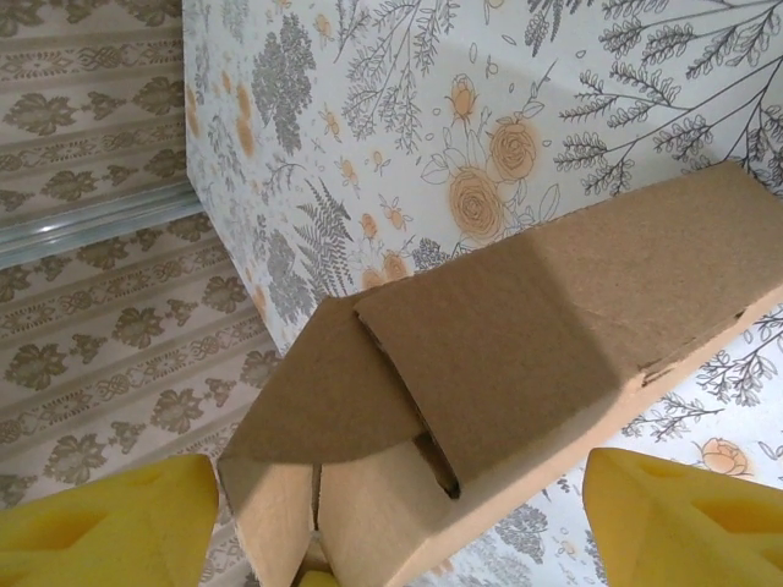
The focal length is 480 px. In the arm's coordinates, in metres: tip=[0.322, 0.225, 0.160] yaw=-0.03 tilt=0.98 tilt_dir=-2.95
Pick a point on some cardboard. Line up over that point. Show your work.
Cardboard: pixel (438, 394)
Spot straight below the gripper: (406, 471)
Offset right in the picture ≈ -0.001 m
Offset up in the picture ≈ 0.017 m
Picture right, in the arm's axes = (cos(yaw), sin(yaw)) = (cos(-0.03), sin(-0.03)) = (1.000, -0.030)
Picture up, in the arm's axes = (-sin(yaw), cos(yaw)) = (0.030, 1.000)
Move = offset right × picture right + offset up × picture up = -0.001 × (1.000, -0.030) + 0.017 × (0.030, 1.000) = (0.000, 0.017) m
New position = tip + move = (0.322, 0.225) + (0.000, 0.017) = (0.322, 0.242) m
Length of the move = √(0.000² + 0.017²) = 0.017 m
Already lined up (within 0.02 m)? 0.017 < 0.02, so yes
